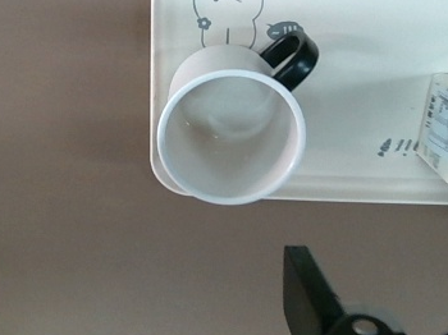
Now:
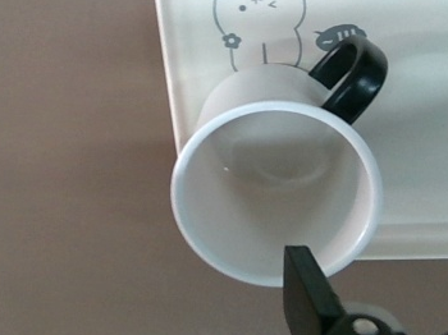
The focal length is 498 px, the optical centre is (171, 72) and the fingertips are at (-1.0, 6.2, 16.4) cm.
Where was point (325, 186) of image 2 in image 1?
[262, 139]
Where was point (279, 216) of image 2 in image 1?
[226, 159]
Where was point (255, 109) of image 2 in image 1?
[226, 74]
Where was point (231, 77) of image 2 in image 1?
[201, 50]
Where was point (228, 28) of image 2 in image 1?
[202, 13]
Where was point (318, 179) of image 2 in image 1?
[258, 133]
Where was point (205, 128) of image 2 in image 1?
[186, 86]
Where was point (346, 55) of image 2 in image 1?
[289, 44]
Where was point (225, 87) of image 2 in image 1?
[199, 57]
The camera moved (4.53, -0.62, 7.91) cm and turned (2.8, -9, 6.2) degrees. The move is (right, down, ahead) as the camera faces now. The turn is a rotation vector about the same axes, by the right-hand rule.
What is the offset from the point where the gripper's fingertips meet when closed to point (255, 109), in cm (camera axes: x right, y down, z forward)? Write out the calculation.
Match in image 1: (226, 74)
Lens distortion: small
With the camera's turn undone = (226, 74) rotated by (-2.8, 9, -6.2) degrees = (308, 88)
Shift in x = 308 - 255 = 53 px
Pixels from centre = 308 - 171 = 137 px
Depth = (focal length × move right - pixels from centre × move ahead) / shift = (498 × 4.53 - 137 × 7.91) / 53 = (2255.94 - 1083.67) / 53 = 1172.27 / 53 = 22.1 cm
Right of the camera = (x - centre x) × depth / focal length = (255 - 171) × 22.1 / 498 = 3.7 cm
Down from the camera = (y - centre y) × depth / focal length = (109 - 72) × 22.1 / 498 = 1.6 cm
Offset = (right, down, depth) - fingertips = (3.7, 1.6, 22.1) - (-1.0, 6.2, 16.4) = (4.7, -4.6, 5.7) cm
If I closed now, would that point be between the fingertips? no
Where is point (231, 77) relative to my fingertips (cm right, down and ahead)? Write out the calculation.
Match in image 1: (201, 50)
Lens distortion: small
With the camera's turn undone = (201, 50) rotated by (-2.8, 9, -6.2) degrees = (279, 67)
Shift in x = 279 - 231 = 48 px
Pixels from centre = 279 - 171 = 108 px
Depth = (focal length × move right - pixels from centre × move ahead) / shift = (498 × 4.53 - 108 × 7.91) / 48 = (2255.94 - 854.28) / 48 = 1401.66 / 48 = 29.2 cm
Right of the camera = (x - centre x) × depth / focal length = (231 - 171) × 29.2 / 498 = 3.5 cm
Down from the camera = (y - centre y) × depth / focal length = (77 - 72) × 29.2 / 498 = 0.3 cm
Offset = (right, down, depth) - fingertips = (3.5, 0.3, 29.2) - (-1.0, 6.2, 16.4) = (4.5, -5.9, 12.8) cm
If I closed now, would that point be between the fingertips? no
